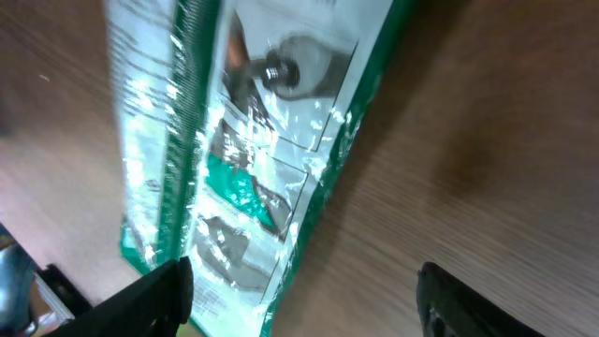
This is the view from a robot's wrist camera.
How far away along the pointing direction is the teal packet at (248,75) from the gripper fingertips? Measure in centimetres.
4.5cm
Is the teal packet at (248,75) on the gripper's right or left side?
left
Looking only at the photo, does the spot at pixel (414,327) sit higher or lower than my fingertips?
lower
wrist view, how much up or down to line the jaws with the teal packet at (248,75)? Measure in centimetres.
up: 5.5cm
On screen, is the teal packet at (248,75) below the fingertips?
no
